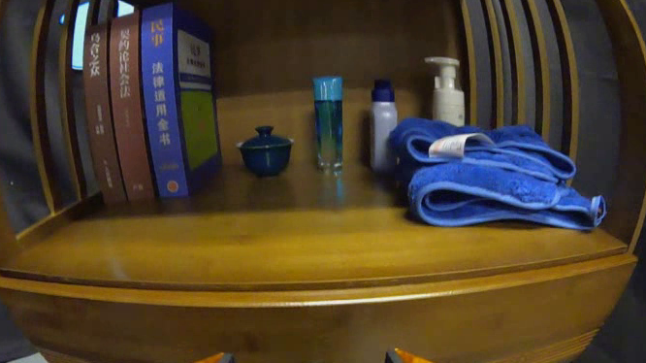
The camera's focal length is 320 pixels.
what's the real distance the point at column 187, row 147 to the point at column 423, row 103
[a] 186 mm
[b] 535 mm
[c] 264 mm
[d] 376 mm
d
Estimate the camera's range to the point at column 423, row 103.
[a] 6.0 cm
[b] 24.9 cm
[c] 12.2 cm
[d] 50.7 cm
d
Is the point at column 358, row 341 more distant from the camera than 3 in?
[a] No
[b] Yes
b
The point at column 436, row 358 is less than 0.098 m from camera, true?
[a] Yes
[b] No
b
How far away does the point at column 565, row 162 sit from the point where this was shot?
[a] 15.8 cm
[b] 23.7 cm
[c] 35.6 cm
b
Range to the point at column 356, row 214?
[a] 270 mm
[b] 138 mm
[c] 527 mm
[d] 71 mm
a
